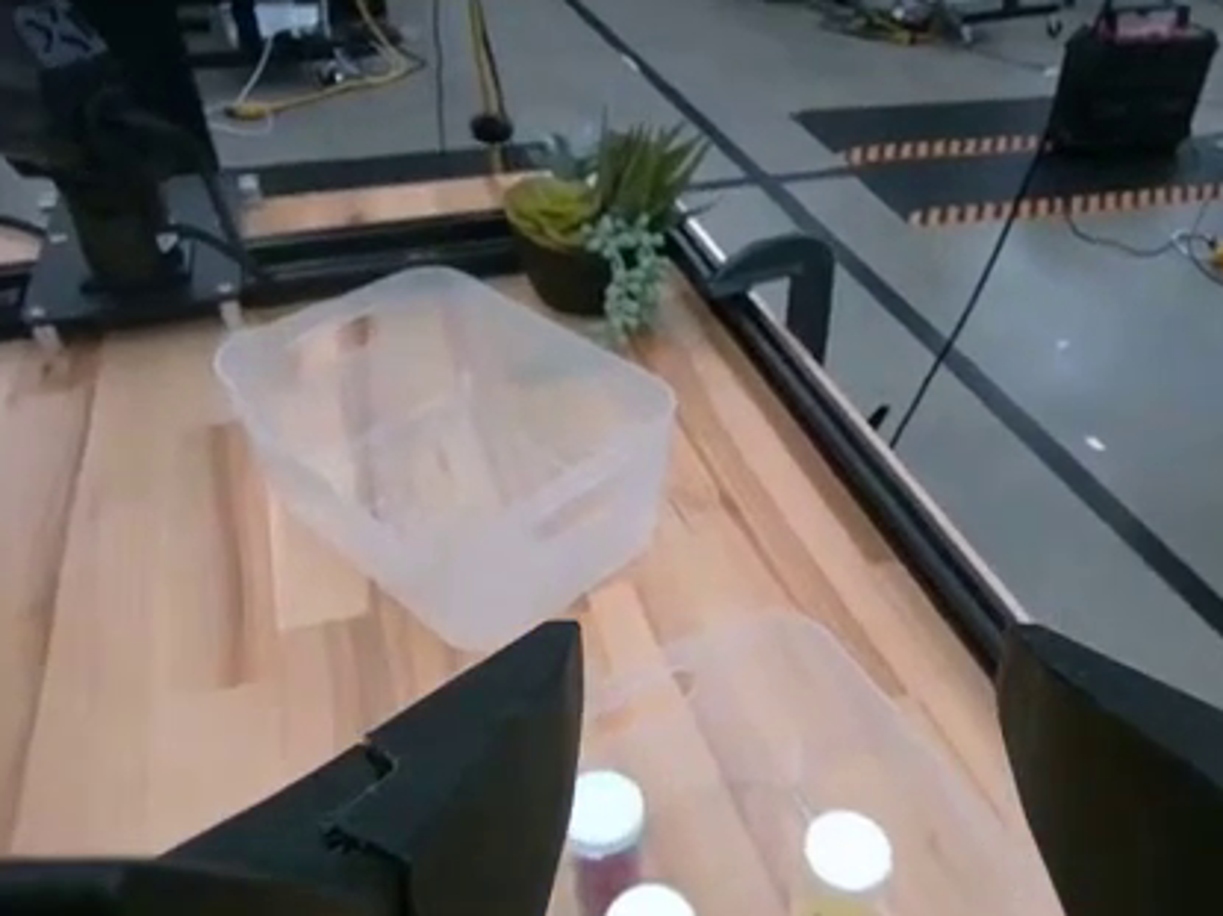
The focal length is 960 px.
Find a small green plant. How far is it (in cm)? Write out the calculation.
Position in the image: (552, 207)
Edges: (508, 213), (596, 213)
Size in pixels = 596 - 508 = 88 px
Physical size: about 5.8 cm
Depth = focal length * physical size / size in pixels = 960 * 5.8 / 88 = 63.3 cm
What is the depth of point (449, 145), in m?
3.045
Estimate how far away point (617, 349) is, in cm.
62.5
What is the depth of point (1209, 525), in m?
1.820
